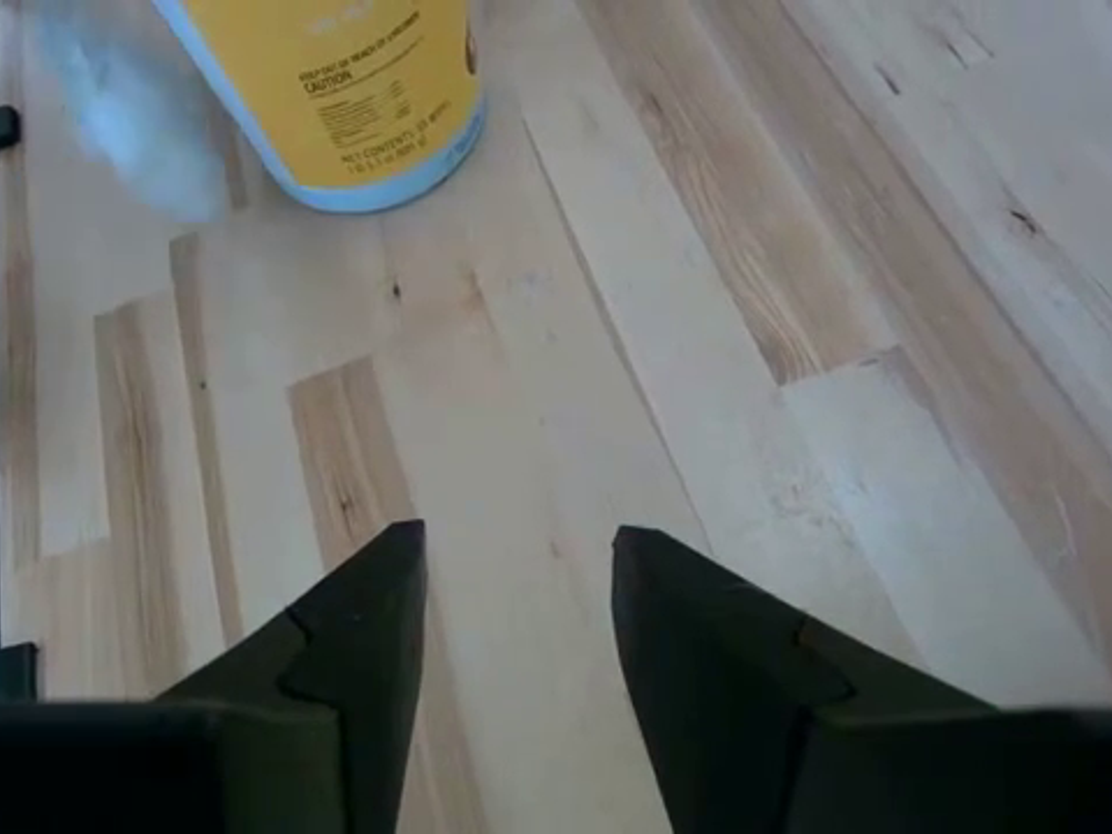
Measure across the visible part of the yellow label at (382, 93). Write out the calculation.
True size ≈ 10.2 cm
Edge pixels: (239, 93), (478, 93)
Size in pixels = 478 − 239 = 239 px
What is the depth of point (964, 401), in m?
0.25
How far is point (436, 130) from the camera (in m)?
0.32
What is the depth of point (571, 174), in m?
0.32
